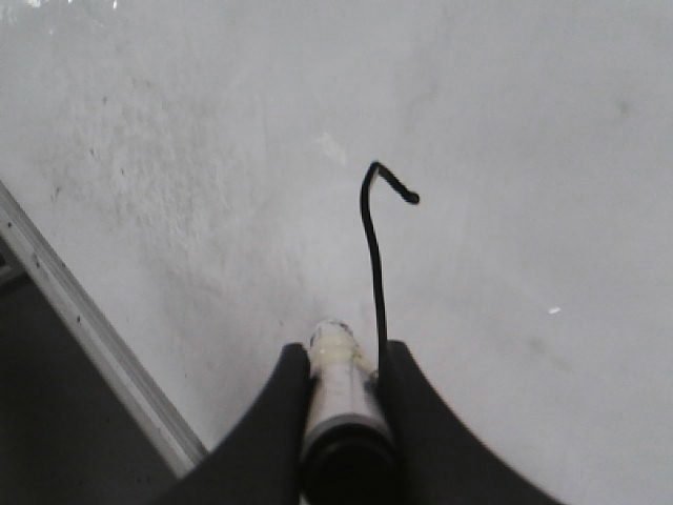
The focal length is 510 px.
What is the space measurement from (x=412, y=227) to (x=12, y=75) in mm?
262

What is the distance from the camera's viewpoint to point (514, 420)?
173 millimetres

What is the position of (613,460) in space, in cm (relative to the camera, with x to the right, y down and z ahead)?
(8.4, 6.7, 15.9)

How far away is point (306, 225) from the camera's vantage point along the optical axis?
21.1 centimetres

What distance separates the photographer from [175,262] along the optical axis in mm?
242

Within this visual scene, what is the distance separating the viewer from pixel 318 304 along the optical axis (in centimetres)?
20.8

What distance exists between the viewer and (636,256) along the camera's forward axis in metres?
0.158

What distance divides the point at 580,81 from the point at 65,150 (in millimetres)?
251

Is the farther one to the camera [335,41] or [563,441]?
[335,41]

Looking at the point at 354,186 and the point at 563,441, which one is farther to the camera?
the point at 354,186

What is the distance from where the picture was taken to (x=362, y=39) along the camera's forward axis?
0.202 meters

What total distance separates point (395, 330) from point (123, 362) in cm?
14.1

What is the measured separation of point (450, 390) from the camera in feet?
0.599

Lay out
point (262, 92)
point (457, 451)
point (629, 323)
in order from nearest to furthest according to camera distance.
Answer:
point (457, 451)
point (629, 323)
point (262, 92)

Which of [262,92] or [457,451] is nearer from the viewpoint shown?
[457,451]

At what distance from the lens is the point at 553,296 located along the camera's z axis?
168mm

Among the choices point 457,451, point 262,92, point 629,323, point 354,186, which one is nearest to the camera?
point 457,451

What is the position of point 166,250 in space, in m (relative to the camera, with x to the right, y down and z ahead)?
(-0.082, 0.004, 0.244)

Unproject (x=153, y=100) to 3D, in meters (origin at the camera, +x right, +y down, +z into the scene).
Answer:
(-0.091, -0.068, 0.251)

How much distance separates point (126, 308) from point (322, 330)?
0.112 metres

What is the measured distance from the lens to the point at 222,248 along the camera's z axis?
0.230 metres

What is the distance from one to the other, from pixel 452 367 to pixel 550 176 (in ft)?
0.240
